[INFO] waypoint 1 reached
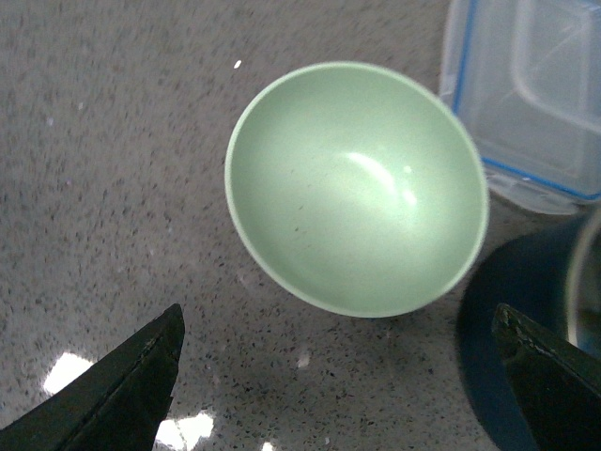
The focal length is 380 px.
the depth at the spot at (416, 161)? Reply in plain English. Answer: 21.8 cm or so.
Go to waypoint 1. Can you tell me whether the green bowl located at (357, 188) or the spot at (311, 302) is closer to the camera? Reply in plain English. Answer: The spot at (311, 302) is closer to the camera.
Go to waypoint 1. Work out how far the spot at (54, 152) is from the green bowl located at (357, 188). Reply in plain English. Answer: approx 17.9 cm
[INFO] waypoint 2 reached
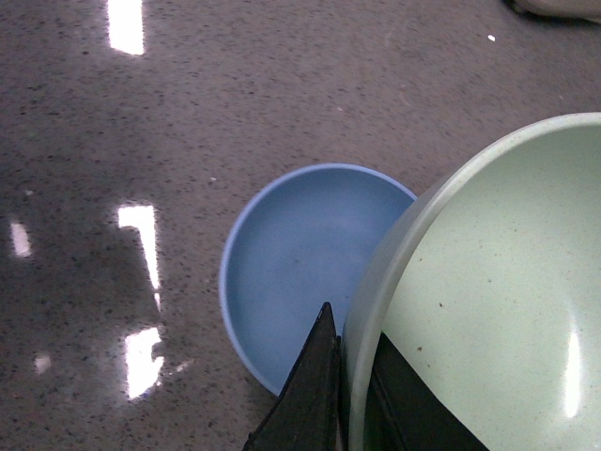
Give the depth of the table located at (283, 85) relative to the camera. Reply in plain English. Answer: Its depth is about 26.6 cm.
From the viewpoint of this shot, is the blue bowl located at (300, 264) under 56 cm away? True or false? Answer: true
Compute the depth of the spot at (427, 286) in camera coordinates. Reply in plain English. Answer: Around 12.7 cm.
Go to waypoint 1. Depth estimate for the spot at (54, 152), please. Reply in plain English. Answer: The depth is 21.4 cm.
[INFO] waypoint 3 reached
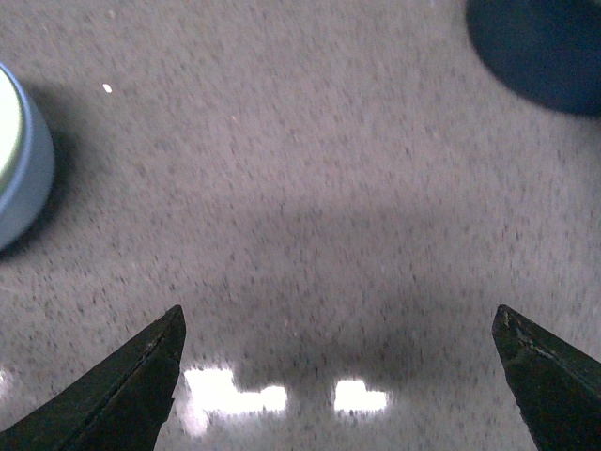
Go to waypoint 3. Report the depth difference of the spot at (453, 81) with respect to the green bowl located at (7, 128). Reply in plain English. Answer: Around 7.6 cm deeper.
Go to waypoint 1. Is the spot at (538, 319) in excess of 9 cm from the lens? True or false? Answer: true
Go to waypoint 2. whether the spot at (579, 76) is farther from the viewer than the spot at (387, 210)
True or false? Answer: true
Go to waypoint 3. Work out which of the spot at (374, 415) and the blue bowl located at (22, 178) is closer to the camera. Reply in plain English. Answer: The blue bowl located at (22, 178), by the look of it.
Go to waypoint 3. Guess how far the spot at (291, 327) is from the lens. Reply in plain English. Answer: It's roughly 22.7 cm from the lens.
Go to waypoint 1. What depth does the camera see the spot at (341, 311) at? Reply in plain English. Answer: Close to 16.2 cm.
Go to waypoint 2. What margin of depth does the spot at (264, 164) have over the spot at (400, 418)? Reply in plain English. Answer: The spot at (264, 164) is 18.6 cm farther back.
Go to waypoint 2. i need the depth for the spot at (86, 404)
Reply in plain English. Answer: 20.1 cm, roughly.
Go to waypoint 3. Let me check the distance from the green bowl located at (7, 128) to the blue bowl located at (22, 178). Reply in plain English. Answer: It's about 2.5 cm.
